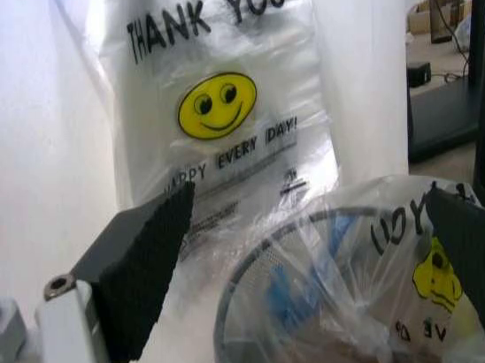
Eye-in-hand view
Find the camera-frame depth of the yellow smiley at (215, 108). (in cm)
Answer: 37.8 cm
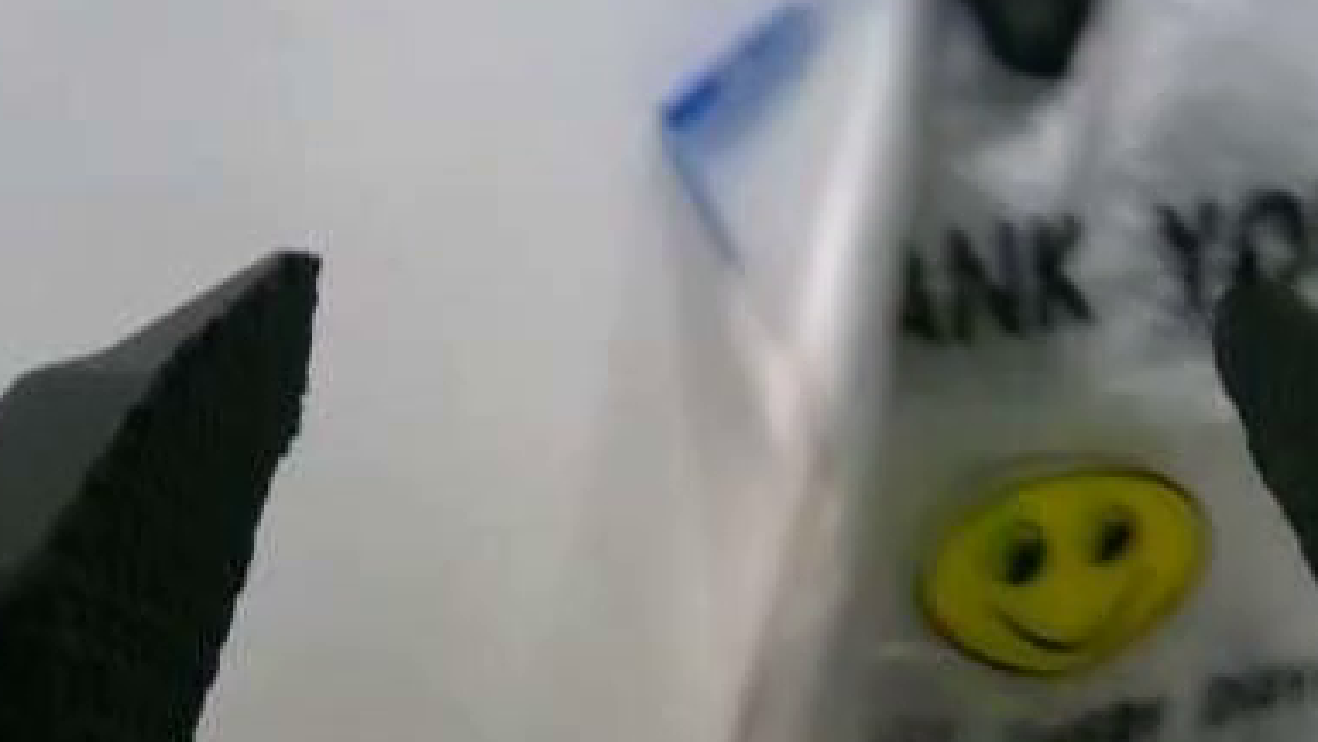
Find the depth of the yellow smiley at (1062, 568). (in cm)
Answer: 41.1 cm
